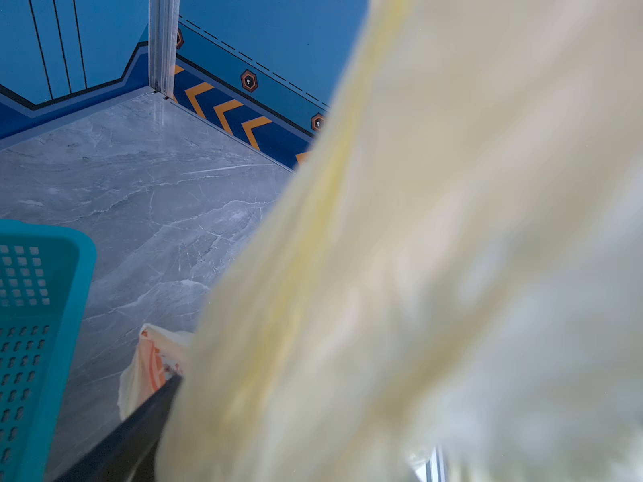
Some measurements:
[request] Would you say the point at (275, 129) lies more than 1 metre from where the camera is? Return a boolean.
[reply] false
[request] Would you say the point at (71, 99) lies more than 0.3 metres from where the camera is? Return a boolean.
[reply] true
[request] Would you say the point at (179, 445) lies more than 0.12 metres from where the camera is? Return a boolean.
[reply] false
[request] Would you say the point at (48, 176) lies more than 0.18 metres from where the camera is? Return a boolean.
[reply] true
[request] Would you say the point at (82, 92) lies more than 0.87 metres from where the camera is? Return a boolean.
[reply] false
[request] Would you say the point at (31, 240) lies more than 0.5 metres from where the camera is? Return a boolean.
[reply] false
